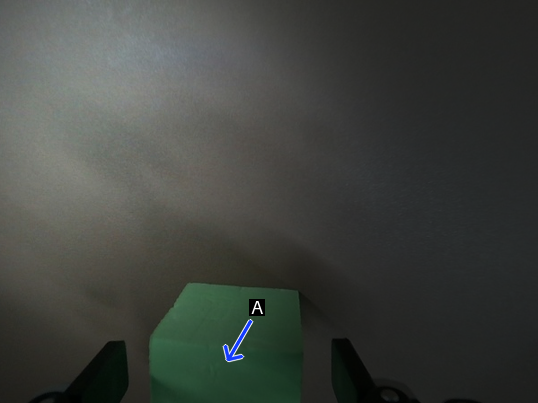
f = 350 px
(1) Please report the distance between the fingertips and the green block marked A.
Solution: 38 millimetres away.
